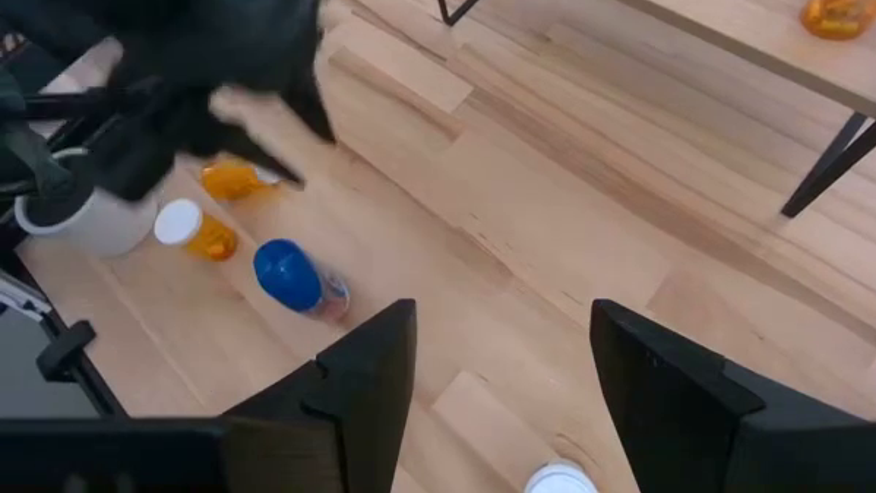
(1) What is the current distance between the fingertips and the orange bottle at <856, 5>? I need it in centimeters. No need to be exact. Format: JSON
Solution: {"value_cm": 31}
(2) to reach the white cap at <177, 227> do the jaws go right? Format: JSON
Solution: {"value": false}
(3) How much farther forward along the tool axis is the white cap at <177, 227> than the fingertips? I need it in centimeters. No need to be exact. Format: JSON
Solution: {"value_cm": 31}
